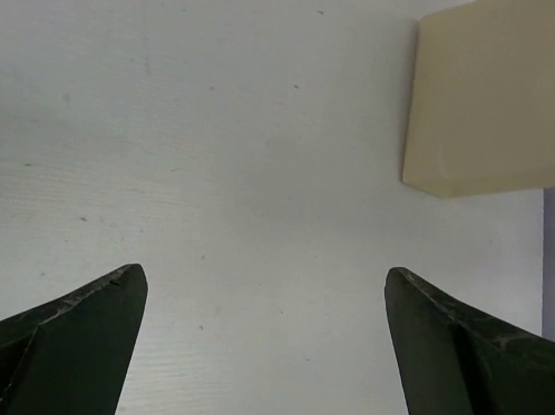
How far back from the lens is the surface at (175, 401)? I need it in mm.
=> approx. 324 mm
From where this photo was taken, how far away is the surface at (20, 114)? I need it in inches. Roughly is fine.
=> approx. 11 in
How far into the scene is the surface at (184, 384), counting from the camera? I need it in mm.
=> approx. 329 mm
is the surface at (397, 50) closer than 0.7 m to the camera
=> yes
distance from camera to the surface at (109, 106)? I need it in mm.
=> approx. 308 mm
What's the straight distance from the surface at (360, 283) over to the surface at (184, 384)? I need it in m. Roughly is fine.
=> approx. 0.21 m
